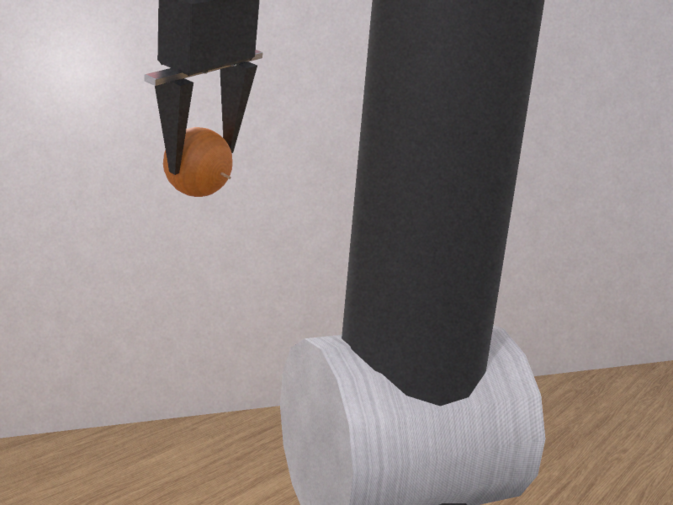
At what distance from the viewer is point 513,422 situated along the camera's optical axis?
13.76 inches

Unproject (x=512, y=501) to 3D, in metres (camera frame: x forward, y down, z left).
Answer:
(2.493, 0.779, -0.552)

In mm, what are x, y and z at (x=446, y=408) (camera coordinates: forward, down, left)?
(337, 66, -47)

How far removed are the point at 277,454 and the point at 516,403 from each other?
2.616 m

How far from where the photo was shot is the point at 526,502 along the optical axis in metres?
2.487

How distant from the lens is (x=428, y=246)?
313 mm

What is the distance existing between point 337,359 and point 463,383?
54 millimetres

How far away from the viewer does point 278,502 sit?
2.485 meters

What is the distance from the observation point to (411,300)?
321 mm

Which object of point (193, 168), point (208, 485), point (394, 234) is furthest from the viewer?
point (208, 485)

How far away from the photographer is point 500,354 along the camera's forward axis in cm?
36.2

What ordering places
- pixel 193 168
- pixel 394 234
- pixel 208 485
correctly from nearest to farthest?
1. pixel 394 234
2. pixel 193 168
3. pixel 208 485

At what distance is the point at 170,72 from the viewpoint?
2.061ft

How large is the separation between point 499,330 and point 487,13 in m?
0.156

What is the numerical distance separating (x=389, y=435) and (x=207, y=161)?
16.20 inches

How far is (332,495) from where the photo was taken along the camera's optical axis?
1.114 ft

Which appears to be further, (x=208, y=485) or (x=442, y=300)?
(x=208, y=485)

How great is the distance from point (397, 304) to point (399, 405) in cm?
4.3

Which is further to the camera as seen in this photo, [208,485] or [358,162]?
[208,485]

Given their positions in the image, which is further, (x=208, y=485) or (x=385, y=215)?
(x=208, y=485)

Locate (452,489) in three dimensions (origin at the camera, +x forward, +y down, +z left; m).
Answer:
(0.343, 0.102, -0.050)

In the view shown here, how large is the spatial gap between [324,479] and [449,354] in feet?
0.260

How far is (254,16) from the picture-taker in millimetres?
657
